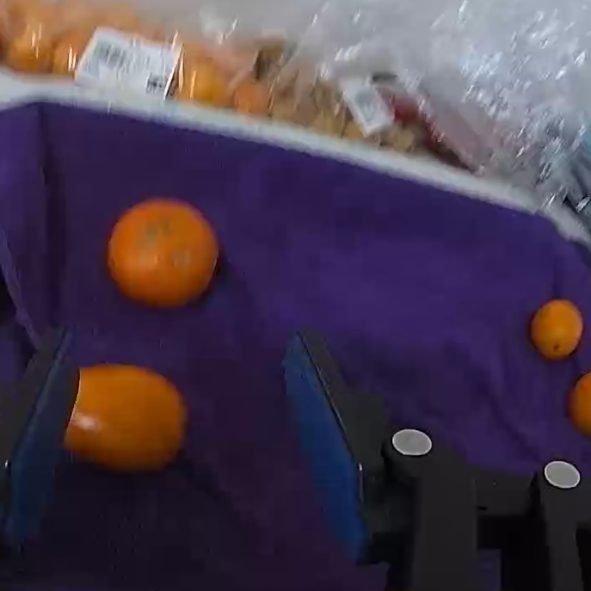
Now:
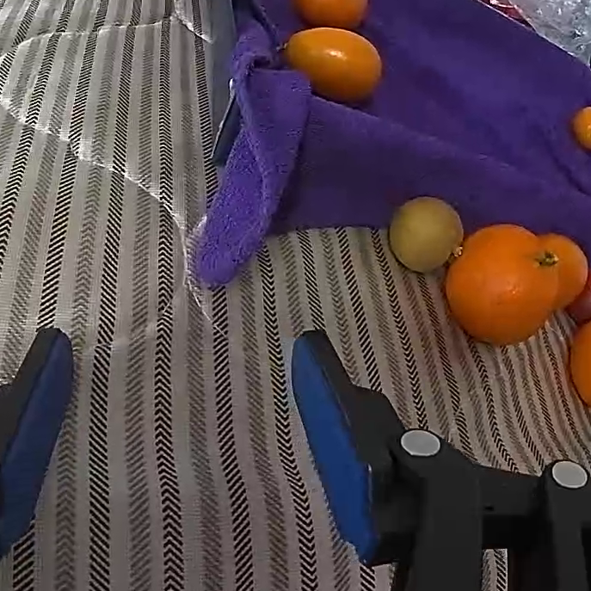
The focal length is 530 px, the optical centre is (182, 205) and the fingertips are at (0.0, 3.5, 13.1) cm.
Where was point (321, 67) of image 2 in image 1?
[89, 444]
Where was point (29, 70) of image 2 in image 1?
out of view
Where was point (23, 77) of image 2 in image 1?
out of view
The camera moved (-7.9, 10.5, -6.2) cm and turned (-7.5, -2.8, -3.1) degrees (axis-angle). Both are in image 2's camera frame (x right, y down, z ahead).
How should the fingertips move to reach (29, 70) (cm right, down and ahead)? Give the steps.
Match in image 1: out of view, so can't triangulate
Depth ≈ 19.3 cm
Right of the camera ≈ -5.9 cm
Down from the camera ≈ -5.2 cm
Offset = (right, down, depth) - fingertips = (-5.9, -5.2, 19.3) - (0.0, 3.5, 13.1) = (-5.9, -8.7, 6.2) cm
If I closed now, would that point be between the fingertips? no
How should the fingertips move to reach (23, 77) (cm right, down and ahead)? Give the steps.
Match in image 1: out of view, so can't triangulate
Depth ≈ 18.9 cm
Right of the camera ≈ -6.0 cm
Down from the camera ≈ -4.8 cm
Offset = (right, down, depth) - fingertips = (-6.0, -4.8, 18.9) - (0.0, 3.5, 13.1) = (-6.0, -8.3, 5.8) cm
If I closed now, would that point be between the fingertips? no
